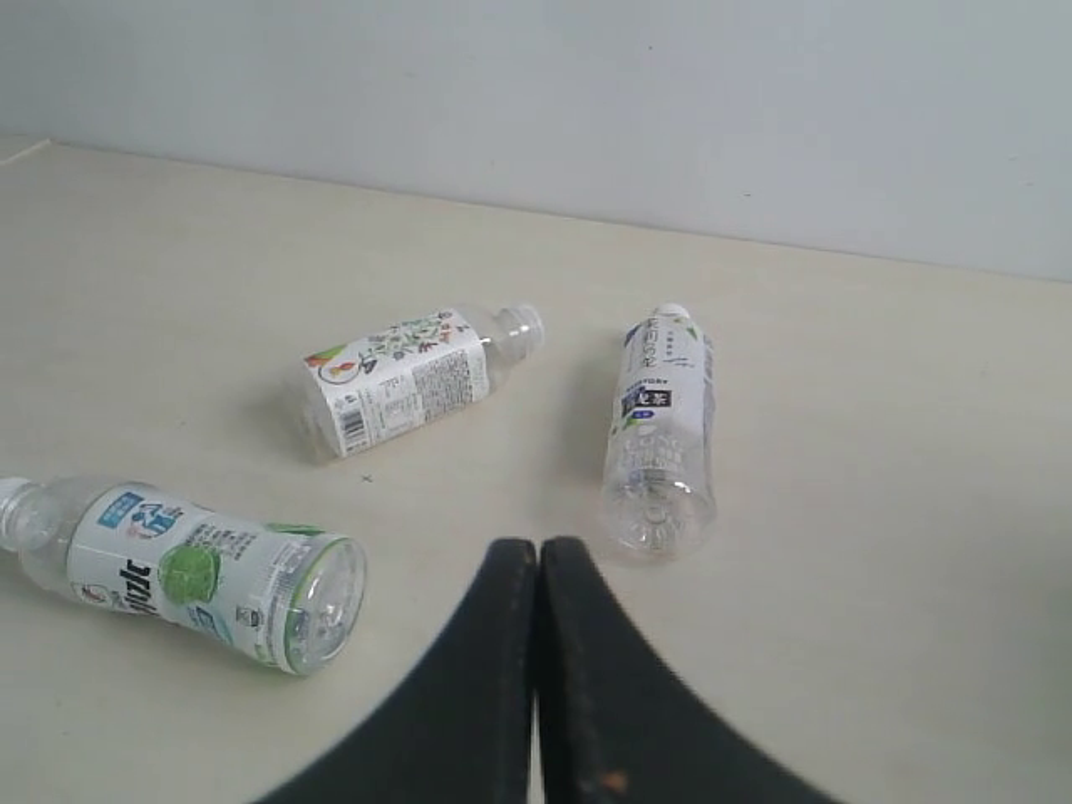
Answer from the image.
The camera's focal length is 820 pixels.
Input: Suppose a robot drags the colourful-print bottle @ (371, 389) a little to the right. Relative to the image, is that away from the centre or toward the centre?
Output: Toward the centre
Input: If this picture were rotated 180 degrees, would the printed bottle @ (657, 473) end up to the left or right of the colourful-print bottle @ (371, 389)?
Output: Left
